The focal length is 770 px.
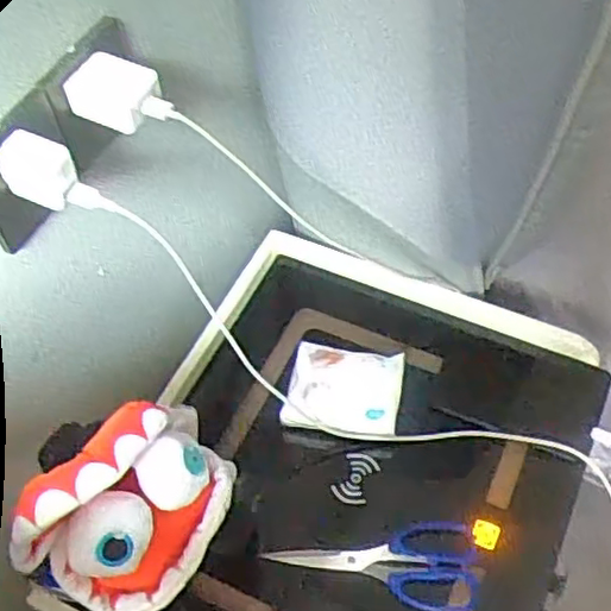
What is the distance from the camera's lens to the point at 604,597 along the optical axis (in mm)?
1042

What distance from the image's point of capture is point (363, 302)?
0.84 m

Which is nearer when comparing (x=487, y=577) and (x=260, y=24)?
(x=487, y=577)

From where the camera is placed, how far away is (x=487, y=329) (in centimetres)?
80.2

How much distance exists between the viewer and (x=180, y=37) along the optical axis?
0.77 m

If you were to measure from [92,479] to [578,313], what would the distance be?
58.9 cm

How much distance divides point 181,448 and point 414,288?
35.0cm

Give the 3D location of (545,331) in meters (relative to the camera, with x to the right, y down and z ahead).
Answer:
(0.238, 0.025, 0.766)

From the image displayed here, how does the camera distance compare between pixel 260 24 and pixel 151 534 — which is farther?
pixel 260 24

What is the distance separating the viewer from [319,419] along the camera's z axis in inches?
28.39

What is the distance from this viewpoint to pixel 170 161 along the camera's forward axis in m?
0.69

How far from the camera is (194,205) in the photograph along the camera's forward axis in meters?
0.75

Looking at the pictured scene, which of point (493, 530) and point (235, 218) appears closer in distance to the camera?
point (493, 530)

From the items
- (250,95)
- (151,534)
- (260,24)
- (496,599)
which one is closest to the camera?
(151,534)

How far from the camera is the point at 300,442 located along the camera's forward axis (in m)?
0.76

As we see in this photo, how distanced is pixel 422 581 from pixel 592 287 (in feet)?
1.39

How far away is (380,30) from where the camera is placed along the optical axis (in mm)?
727

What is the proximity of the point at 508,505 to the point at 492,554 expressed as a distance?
5.0 centimetres

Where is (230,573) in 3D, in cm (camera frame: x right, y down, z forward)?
(-6.4, 22.6, 65.4)

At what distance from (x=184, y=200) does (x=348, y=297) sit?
8.35 inches

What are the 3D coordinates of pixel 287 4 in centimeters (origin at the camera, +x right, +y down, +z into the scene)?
(-1.7, -27.9, 71.5)

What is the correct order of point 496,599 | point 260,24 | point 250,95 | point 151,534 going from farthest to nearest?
point 250,95
point 260,24
point 496,599
point 151,534

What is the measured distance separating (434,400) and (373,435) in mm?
78
